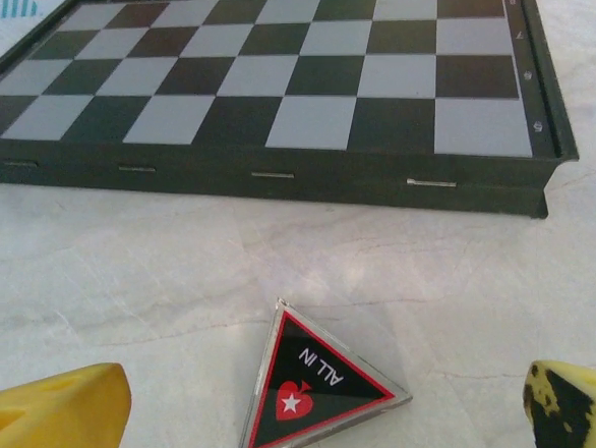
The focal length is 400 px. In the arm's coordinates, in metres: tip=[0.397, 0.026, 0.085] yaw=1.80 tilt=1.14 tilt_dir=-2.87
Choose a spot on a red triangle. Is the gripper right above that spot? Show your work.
Red triangle: at (315, 385)
Going straight down, the gripper lands at: (344, 447)
Offset right in the image ≈ -0.010 m
Offset up in the image ≈ 0.021 m
Image right, in the arm's axes = (cos(yaw), sin(yaw)) = (cos(1.80), sin(1.80)) = (-0.227, 0.974)
Image up, in the arm's axes = (-sin(yaw), cos(yaw)) = (-0.974, -0.227)
Move = offset right × image right + offset up × image up = -0.010 × (-0.227, 0.974) + 0.021 × (-0.974, -0.227) = (-0.018, -0.015) m
New position = tip + move = (0.397, 0.026) + (-0.018, -0.015) = (0.379, 0.011) m
Distance to move = √((-0.018)² + (-0.015)²) = 0.023 m
Lined up (within 0.02 m)? 0.023 ≥ 0.02, so no
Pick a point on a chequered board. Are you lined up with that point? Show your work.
Chequered board: at (285, 89)
Going straight down, the gripper lands at: (344, 447)
Offset right in the image ≈ -0.023 m
Offset up in the image ≈ 0.170 m
Image right, in the arm's axes = (cos(yaw), sin(yaw)) = (cos(1.80), sin(1.80)) = (-0.227, 0.974)
Image up, in the arm's axes = (-sin(yaw), cos(yaw)) = (-0.974, -0.227)
Move = offset right × image right + offset up × image up = -0.023 × (-0.227, 0.974) + 0.170 × (-0.974, -0.227) = (-0.160, -0.061) m
New position = tip + move = (0.397, 0.026) + (-0.160, -0.061) = (0.237, -0.035) m
Distance to move = √((-0.160)² + (-0.061)²) = 0.171 m
Lined up (within 0.02 m)? 0.171 ≥ 0.02, so no
